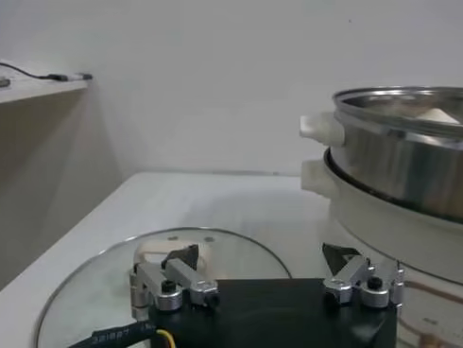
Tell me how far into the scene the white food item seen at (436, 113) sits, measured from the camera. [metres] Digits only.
0.392

